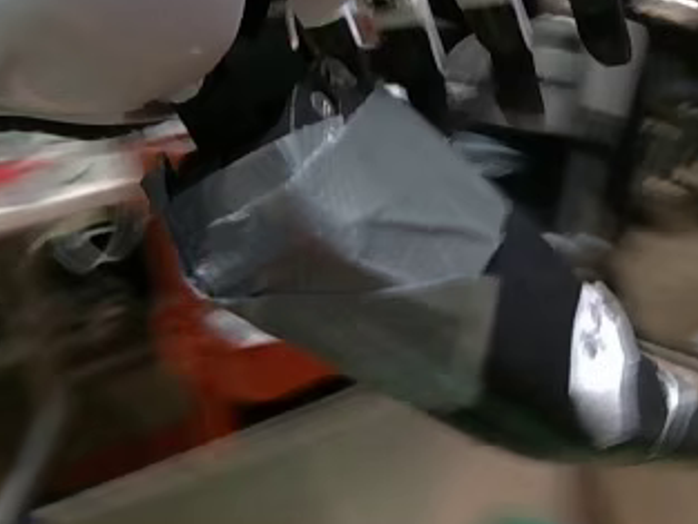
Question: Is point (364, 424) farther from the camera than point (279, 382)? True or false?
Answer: False.

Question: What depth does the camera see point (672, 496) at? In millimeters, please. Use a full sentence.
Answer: Looking through the camera, point (672, 496) is about 302 millimeters away.

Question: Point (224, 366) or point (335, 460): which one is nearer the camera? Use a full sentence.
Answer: Between point (224, 366) and point (335, 460), the one that comes first in depth is point (335, 460).

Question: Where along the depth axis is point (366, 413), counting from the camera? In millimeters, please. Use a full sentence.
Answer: The camera depth at point (366, 413) is 309 millimeters.

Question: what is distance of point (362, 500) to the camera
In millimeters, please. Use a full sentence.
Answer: Point (362, 500) sits 314 millimeters from the camera.

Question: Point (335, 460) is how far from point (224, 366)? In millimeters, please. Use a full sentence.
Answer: The direct distance between point (224, 366) and point (335, 460) works out to 1025 millimeters.

